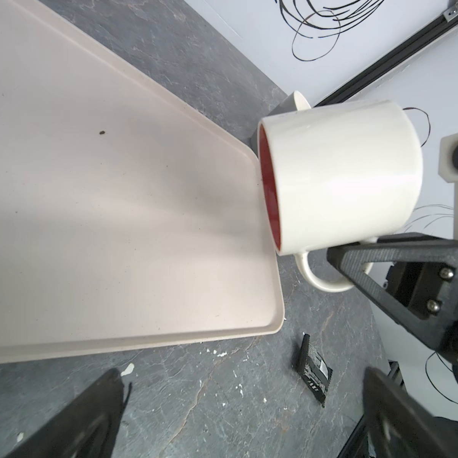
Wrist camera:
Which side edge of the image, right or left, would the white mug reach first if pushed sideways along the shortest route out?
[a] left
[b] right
[b] right
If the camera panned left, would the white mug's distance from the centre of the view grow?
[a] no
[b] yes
[b] yes
